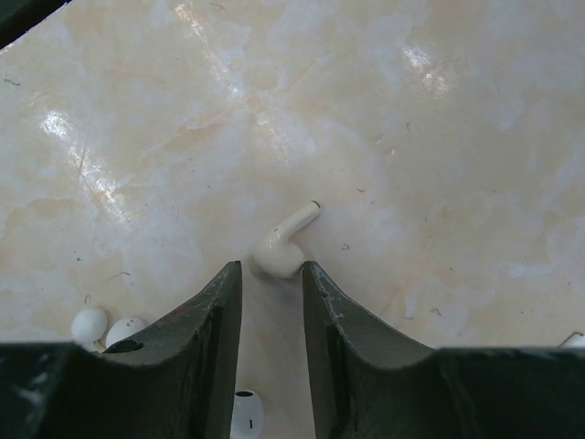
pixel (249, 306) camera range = 15.5 centimeters
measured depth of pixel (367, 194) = 15.5 centimeters
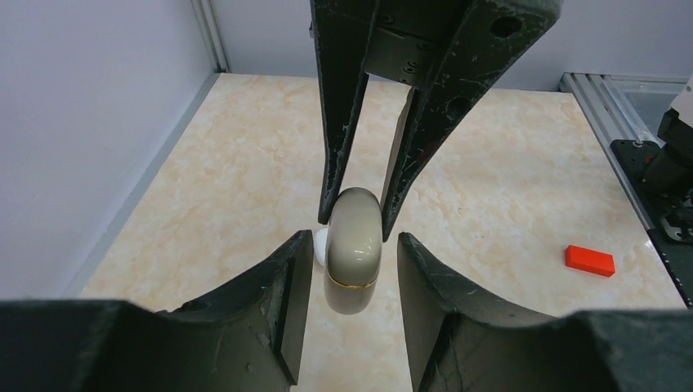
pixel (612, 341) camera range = 3.2 centimeters
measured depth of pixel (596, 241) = 46.0 centimeters
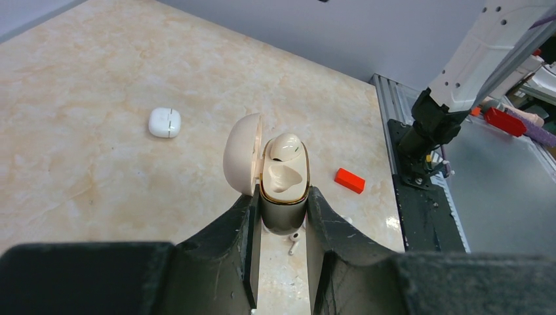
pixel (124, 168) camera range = 37.6 centimeters
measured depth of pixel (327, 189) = 47.3 centimeters
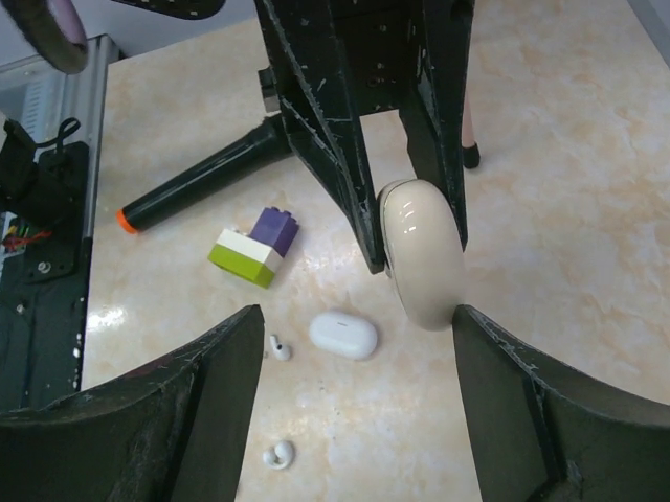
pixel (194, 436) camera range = 9.1 centimeters
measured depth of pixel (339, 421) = 42.0 centimeters
